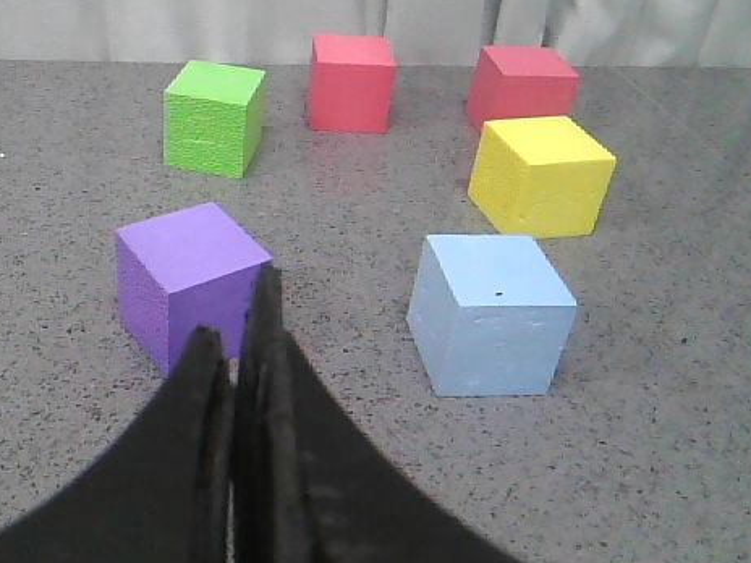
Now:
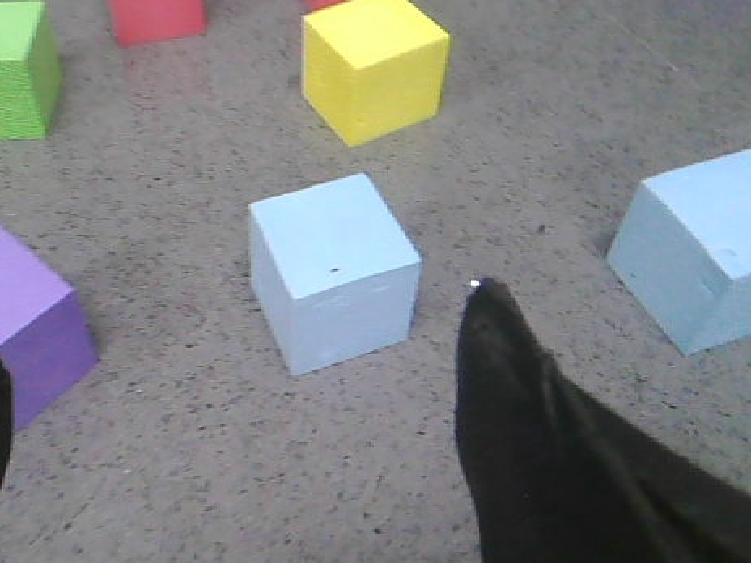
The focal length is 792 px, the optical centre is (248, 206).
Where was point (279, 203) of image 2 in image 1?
[452, 239]
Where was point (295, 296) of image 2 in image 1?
[461, 304]
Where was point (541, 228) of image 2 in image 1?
[683, 340]
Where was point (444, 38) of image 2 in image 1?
[611, 159]
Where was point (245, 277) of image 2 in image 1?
[401, 313]
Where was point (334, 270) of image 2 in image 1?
[498, 294]
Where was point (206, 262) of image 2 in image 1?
[368, 295]
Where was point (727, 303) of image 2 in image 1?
out of view
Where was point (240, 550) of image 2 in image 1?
hidden
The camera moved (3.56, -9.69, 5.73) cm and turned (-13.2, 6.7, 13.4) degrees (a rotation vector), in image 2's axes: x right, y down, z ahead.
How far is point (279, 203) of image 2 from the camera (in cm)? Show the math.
In image 1: (452, 239)
Lens distortion: small
Without the rotation = (452, 239) rotated by (13.2, -6.7, -13.4) degrees = (340, 20)
Disparity in y = 20 − 203 = -183 px
Pixels from centre = 20 − 206 = -186 px
Depth = (focal length × move down − pixels from centre × move ahead) / disparity = (792 × (-9.69) − (-186) × 5.73) / (-183) = (-7674.48 − (-1065.78)) / (-183) = -6608.7 / (-183) = 36.1 cm
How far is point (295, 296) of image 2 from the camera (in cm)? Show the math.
In image 1: (461, 304)
Lens distortion: small
Without the rotation = (461, 304) rotated by (13.2, -6.7, -13.4) degrees = (361, 82)
Disparity in y = 82 − 296 = -214 px
Pixels from centre = 82 − 206 = -124 px
Depth = (focal length × move down − pixels from centre × move ahead) / disparity = (792 × (-9.69) − (-124) × 5.73) / (-214) = (-7674.48 − (-710.52)) / (-214) = -6963.96 / (-214) = 32.5 cm
